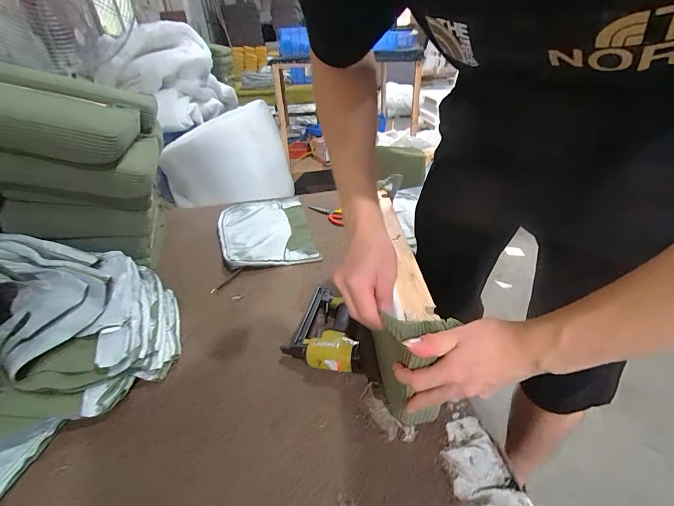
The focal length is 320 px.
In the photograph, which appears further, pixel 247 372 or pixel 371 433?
pixel 247 372

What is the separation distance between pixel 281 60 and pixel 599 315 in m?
1.840

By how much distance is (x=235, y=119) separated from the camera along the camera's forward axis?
1.641 m

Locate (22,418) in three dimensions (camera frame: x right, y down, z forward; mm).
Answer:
(-431, 226, 442)

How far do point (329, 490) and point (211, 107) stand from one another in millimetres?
2173

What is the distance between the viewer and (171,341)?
602 millimetres

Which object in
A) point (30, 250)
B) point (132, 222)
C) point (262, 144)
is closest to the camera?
point (30, 250)

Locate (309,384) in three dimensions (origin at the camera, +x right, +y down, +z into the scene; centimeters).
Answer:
(-4.5, 21.9, 53.7)

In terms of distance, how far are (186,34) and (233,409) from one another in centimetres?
214.6

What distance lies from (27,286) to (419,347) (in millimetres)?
613

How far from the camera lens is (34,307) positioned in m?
0.507

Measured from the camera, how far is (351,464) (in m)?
0.426

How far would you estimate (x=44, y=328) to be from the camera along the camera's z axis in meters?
0.502

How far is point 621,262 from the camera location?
344 millimetres

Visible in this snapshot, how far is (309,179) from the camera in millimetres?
1863

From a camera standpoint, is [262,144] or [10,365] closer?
[10,365]

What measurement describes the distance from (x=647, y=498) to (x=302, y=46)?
6.625 ft

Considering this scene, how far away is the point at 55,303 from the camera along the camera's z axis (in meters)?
0.526

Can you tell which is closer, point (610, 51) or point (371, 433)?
point (610, 51)

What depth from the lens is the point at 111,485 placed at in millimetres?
417

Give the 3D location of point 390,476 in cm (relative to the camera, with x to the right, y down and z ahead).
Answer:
(6.8, 28.8, 41.6)

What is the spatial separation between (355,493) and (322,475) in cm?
4.7

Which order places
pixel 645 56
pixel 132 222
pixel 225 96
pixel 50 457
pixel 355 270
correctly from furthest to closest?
pixel 225 96
pixel 132 222
pixel 50 457
pixel 355 270
pixel 645 56
